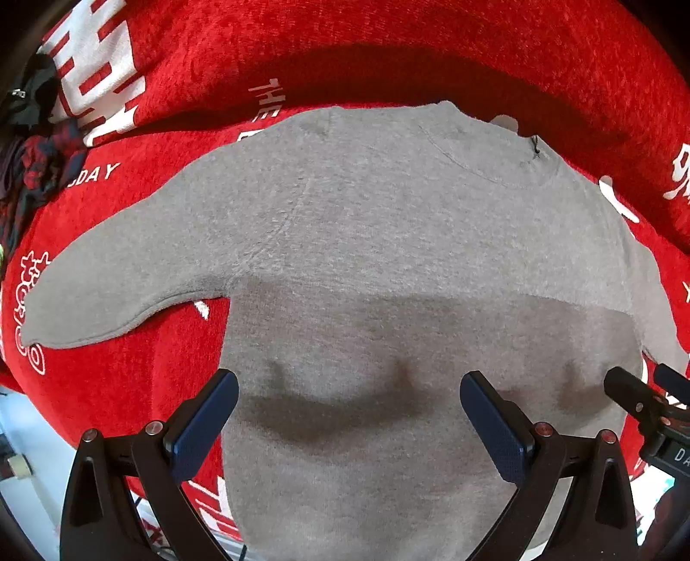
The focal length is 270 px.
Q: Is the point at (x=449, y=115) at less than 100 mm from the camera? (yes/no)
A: no
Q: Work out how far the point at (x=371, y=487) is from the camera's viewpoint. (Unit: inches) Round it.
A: approx. 5 in
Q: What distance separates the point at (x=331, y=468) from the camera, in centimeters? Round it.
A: approx. 14 cm
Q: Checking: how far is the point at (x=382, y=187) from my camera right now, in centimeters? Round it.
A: approx. 18 cm
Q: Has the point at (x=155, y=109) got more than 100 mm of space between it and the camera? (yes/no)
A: yes
